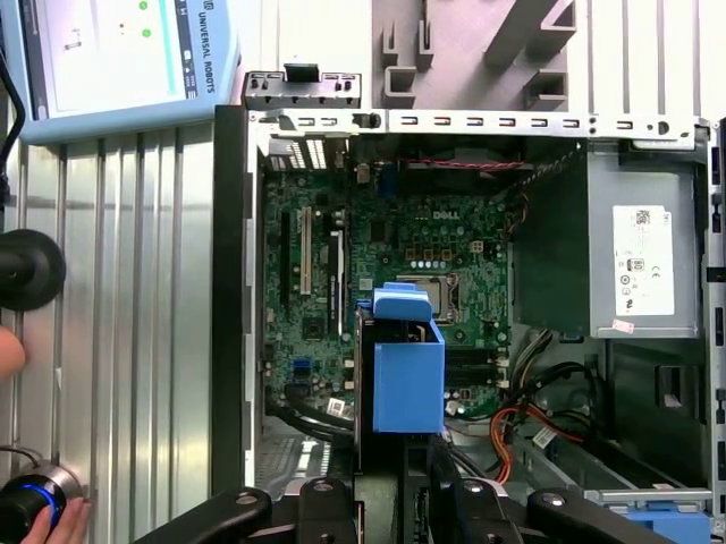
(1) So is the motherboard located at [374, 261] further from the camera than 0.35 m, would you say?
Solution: yes
